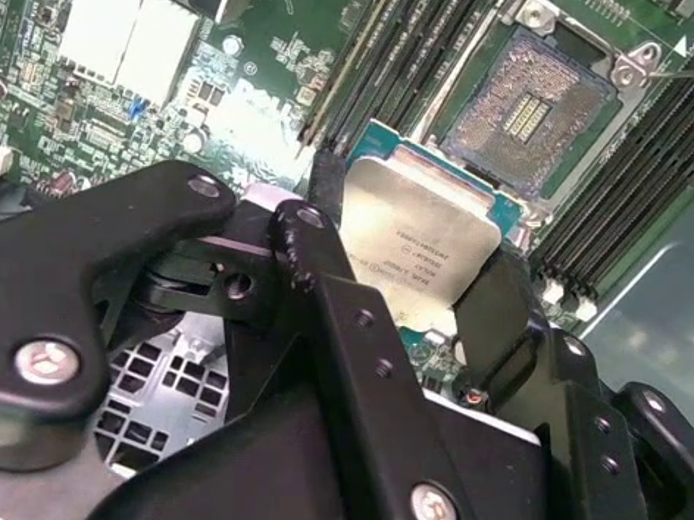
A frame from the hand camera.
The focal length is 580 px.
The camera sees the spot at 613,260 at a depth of 27.8 centimetres.
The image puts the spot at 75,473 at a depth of 6.2 centimetres.
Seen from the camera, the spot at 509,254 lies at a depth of 14.5 centimetres.
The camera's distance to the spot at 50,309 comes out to 6.6 centimetres.
